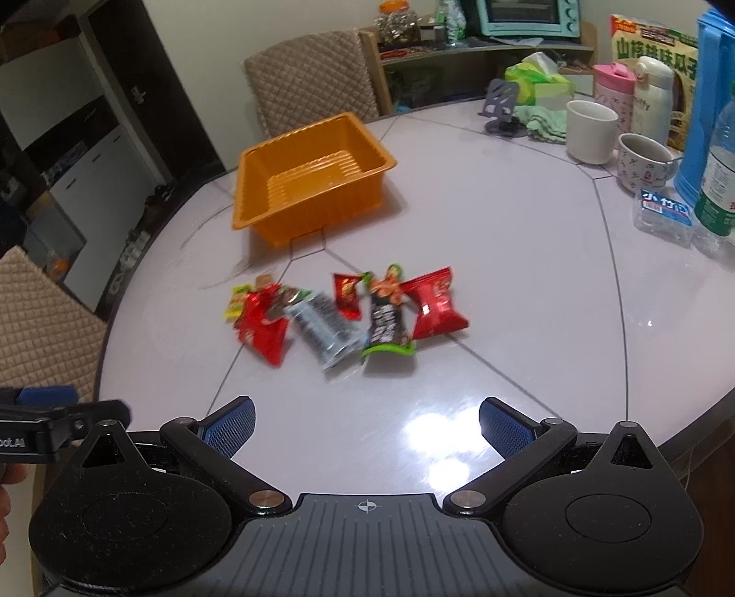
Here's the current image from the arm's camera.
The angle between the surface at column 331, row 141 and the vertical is 15 deg.
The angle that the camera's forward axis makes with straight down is 42 deg.
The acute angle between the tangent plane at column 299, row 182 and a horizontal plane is 1 deg.
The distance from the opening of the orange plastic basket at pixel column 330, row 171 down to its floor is 6.6 cm.
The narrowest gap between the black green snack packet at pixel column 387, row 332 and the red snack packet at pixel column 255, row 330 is 8.1 cm.
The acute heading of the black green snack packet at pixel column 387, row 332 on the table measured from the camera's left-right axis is 89 deg.
